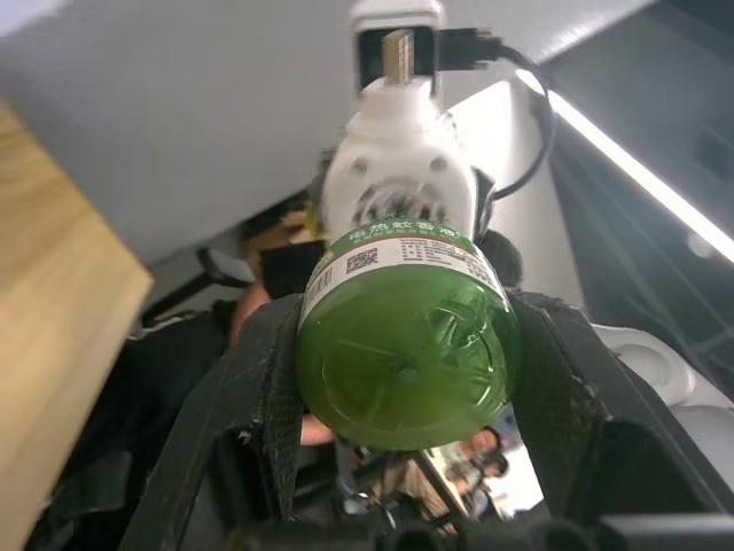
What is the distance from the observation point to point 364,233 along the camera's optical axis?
9.3 cm

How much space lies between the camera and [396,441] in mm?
90

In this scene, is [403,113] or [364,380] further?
[403,113]

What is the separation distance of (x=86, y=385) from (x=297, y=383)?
37.1 centimetres

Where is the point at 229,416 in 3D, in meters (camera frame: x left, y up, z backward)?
(0.018, -0.020, -0.062)

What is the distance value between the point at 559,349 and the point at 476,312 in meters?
0.014

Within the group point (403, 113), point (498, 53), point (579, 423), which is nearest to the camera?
point (579, 423)

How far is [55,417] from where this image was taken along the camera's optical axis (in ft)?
1.083

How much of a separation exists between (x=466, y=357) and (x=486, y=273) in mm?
16

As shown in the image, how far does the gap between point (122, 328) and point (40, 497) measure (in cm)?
19.6

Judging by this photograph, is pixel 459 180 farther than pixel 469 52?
No

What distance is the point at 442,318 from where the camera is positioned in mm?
76

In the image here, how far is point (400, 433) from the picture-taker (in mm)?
89

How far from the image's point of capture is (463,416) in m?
0.086

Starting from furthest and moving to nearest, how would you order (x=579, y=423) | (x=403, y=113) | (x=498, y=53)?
(x=498, y=53), (x=403, y=113), (x=579, y=423)

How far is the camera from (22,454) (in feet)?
0.965

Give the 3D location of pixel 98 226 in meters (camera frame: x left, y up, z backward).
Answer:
(0.300, 0.052, -0.506)

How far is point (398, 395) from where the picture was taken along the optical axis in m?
0.083

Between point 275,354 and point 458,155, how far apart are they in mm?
93

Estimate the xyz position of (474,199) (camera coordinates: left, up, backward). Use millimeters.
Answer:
(-37, 25, -152)

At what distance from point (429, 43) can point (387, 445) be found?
7.24 inches

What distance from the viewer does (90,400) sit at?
369 millimetres

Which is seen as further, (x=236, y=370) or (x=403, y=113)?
(x=403, y=113)
